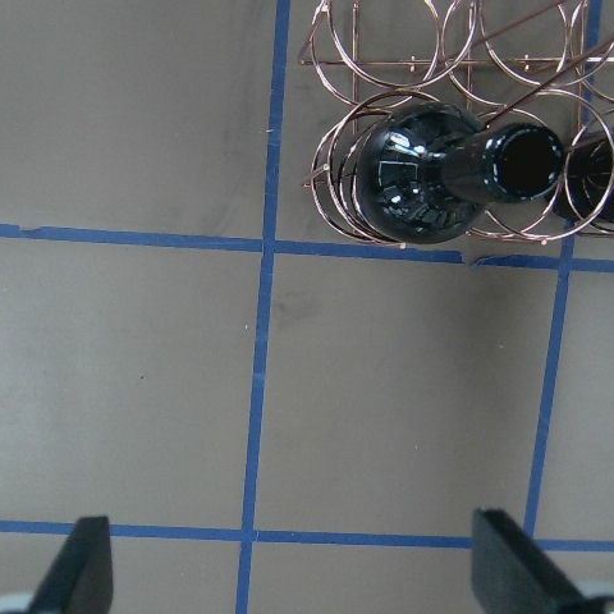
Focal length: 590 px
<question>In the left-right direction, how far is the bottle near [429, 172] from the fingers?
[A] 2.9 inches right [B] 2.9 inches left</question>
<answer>A</answer>
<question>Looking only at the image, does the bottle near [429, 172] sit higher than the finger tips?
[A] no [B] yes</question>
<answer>B</answer>
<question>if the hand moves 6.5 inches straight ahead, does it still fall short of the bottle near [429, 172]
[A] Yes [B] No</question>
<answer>B</answer>
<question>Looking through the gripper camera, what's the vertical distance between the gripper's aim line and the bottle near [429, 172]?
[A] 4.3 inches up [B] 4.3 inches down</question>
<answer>A</answer>
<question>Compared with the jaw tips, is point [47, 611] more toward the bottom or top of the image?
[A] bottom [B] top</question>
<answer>A</answer>
